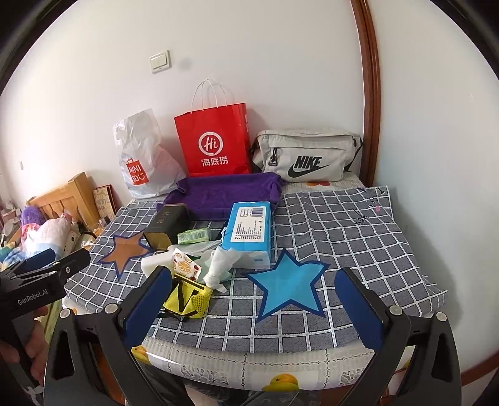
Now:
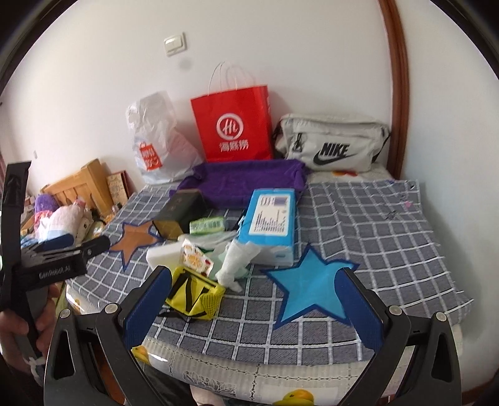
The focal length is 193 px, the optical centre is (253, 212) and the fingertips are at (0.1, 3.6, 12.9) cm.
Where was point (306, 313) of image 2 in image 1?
[283, 307]
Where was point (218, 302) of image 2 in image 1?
[206, 302]
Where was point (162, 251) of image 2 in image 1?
[155, 260]
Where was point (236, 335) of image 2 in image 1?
[224, 329]
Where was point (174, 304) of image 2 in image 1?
[168, 306]
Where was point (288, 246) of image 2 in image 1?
[265, 251]
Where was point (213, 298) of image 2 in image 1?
[202, 299]
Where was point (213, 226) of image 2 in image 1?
[198, 237]
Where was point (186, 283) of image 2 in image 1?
[178, 287]
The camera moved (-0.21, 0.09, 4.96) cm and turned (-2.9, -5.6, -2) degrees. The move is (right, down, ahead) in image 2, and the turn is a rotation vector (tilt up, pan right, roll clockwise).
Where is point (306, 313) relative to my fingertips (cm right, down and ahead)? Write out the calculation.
In image 1: (283, 307)
Lens distortion: too large to triangulate
Estimated depth: about 24.0 cm
Right of the camera: about 7.5 cm
Down from the camera: about 14.3 cm
From the fingertips = (right, down, depth) - fingertips = (7.5, 14.3, 24.0) - (0.1, 3.6, 12.9) = (7.4, 10.7, 11.1) cm
Would the fingertips close on that exact spot? no
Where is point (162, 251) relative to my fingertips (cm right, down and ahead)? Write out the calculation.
In image 1: (155, 260)
Lens distortion: too large to triangulate
Estimated depth: about 30.7 cm
Right of the camera: about -15.9 cm
Down from the camera: about 6.9 cm
From the fingertips = (right, down, depth) - fingertips = (-15.9, 6.9, 30.7) - (0.1, 3.6, 12.9) = (-16.0, 3.3, 17.8) cm
Would the fingertips close on that exact spot? no
